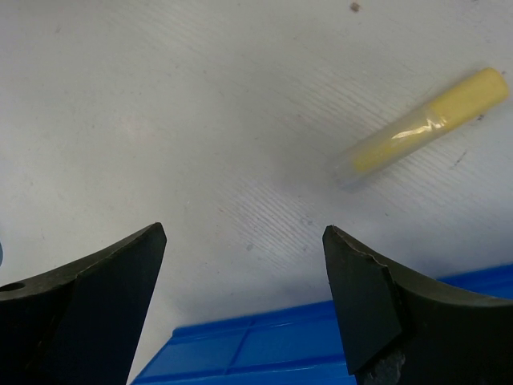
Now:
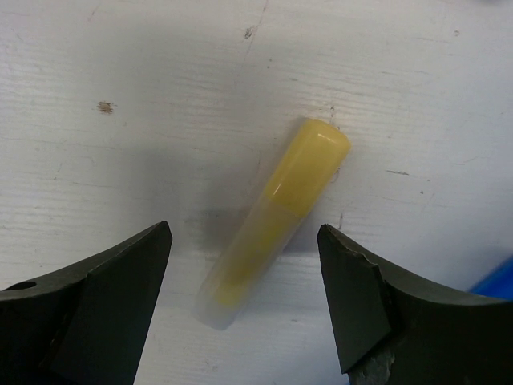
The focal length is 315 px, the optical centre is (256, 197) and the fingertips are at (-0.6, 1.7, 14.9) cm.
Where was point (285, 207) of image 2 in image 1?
[440, 116]
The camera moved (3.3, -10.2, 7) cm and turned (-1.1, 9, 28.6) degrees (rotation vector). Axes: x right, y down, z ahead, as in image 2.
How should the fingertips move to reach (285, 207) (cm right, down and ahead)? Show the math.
Match in image 1: (440, 116)
Lens distortion: small
Corrected for the turn = (440, 116) rotated by (1.1, -9, -28.6) degrees = (324, 53)
Shift in y = 53 − 207 = -154 px
Pixels from centre = 53 − 197 = -144 px
Depth = (focal length × move down − pixels from centre × move ahead) ÷ shift = (315 × (-10.2) − (-144) × 7) ÷ (-154) = (-3213 − (-1008)) ÷ (-154) = -2205 ÷ (-154) = 14.3 cm
Right of the camera = (x − centre x) × depth ÷ focal length = (285 − 256) × 14.3 ÷ 315 = 1.3 cm
Down from the camera = (y − centre y) × depth ÷ focal length = (207 − 197) × 14.3 ÷ 315 = 0.5 cm
From the fingertips = (right, down, depth) − fingertips = (1.3, 0.5, 14.3) − (-0.6, 1.7, 14.9) = (1.9, -1.2, -0.6) cm
Is that point where the fingertips would close? maybe
